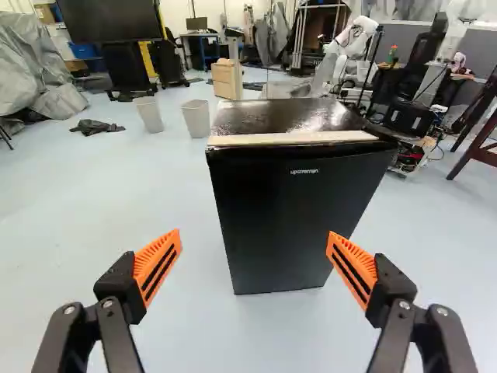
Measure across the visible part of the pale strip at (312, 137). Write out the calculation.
Real size ≈ 43.0 cm
Endpoints: (207, 141), (372, 135)
Size in the image = √((372 - 207)² + (141 - 135)²) = 165 px
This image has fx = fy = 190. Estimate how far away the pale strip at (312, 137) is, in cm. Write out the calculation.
Distance from the camera = focal length × real size / size in the image = 190 × 43.0 / 165 = 49.5 cm
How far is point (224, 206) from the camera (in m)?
0.540
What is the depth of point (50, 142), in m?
2.306
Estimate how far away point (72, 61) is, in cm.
442.5
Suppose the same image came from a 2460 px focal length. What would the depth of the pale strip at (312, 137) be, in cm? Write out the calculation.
Distance from the camera = focal length × real size / size in the image = 2460 × 43.0 / 165 = 641.1 cm
